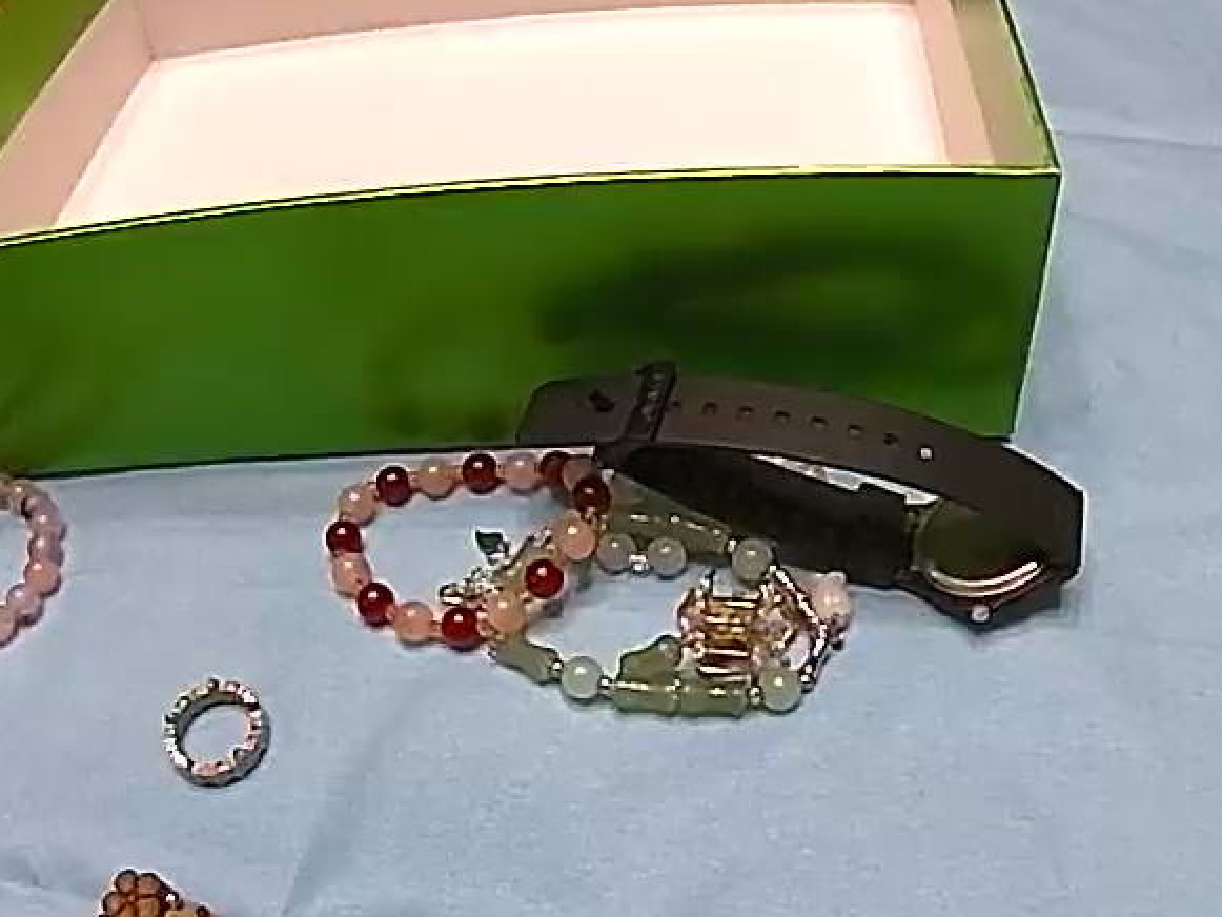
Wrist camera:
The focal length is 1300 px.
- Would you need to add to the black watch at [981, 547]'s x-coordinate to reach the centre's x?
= no
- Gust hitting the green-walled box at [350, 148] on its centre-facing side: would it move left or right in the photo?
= left
